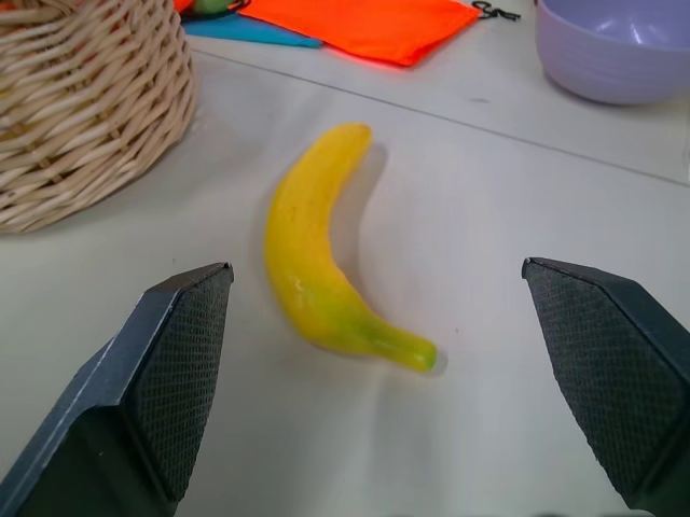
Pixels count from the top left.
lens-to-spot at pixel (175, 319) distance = 6.9 cm.
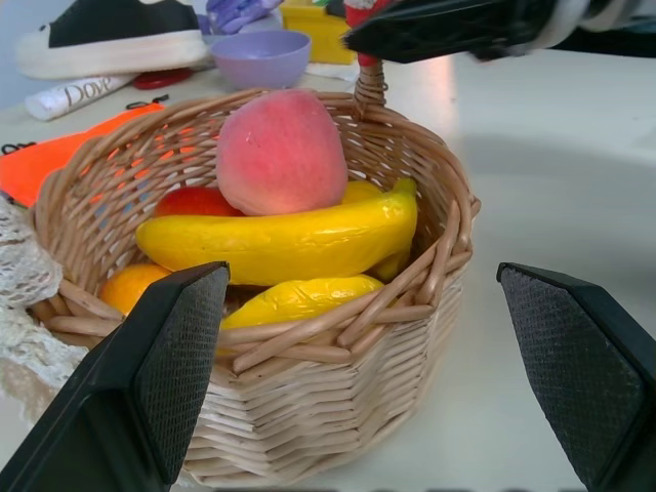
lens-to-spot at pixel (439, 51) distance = 17.8 cm.
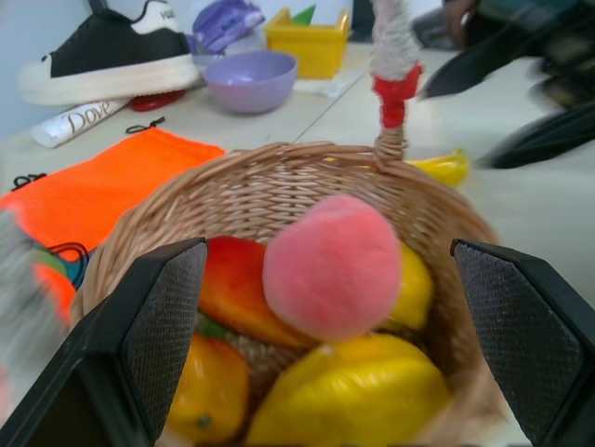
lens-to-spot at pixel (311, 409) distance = 15.7 cm.
